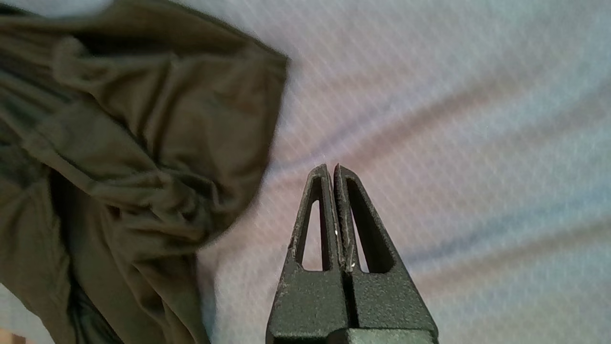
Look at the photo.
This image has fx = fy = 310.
* **the surface at (77, 287)/the shirt @ (129, 157) closer to camera:** The shirt @ (129, 157)
* **depth reading for the surface at (373, 90):** 22.9 centimeters
* **camera depth of the surface at (61, 20):** 28.0 centimeters
